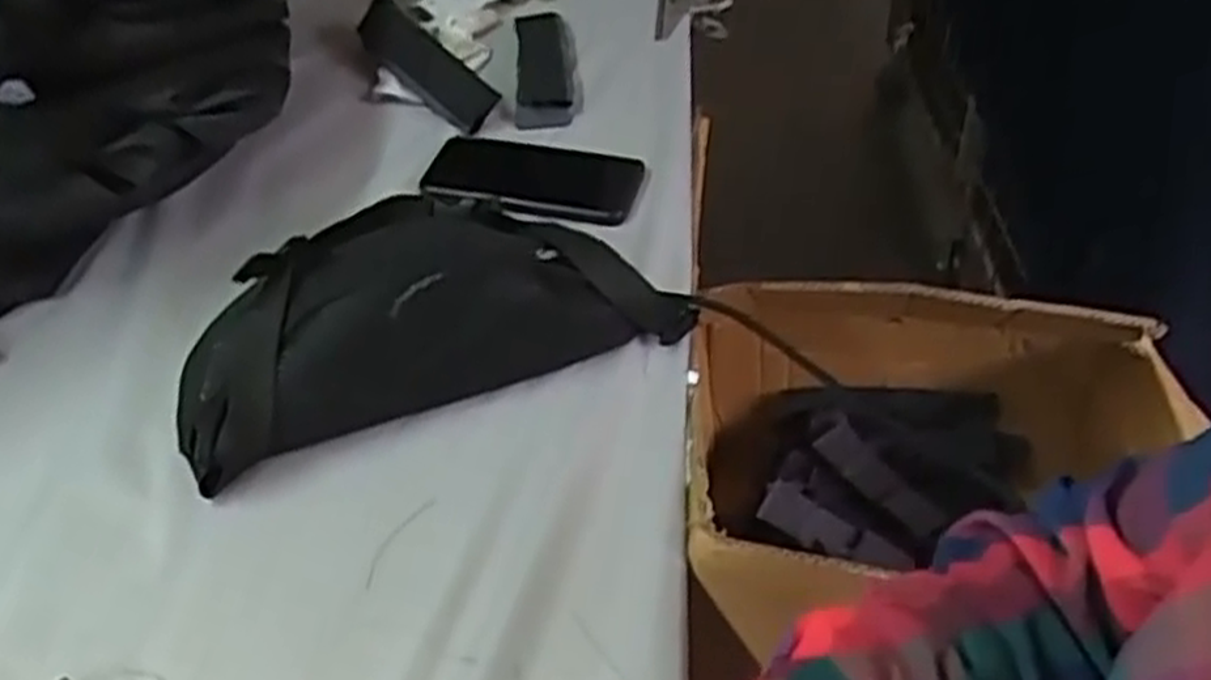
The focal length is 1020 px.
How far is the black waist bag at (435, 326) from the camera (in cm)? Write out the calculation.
Opposite edges: (196, 480), (697, 309)
Real size ≈ 33.8 cm
Size in pixels = √((697 - 196)² + (480 - 309)²) = 529 px
Distance = focal length × real size / size in pixels = 1020 × 33.8 / 529 = 65.2 cm
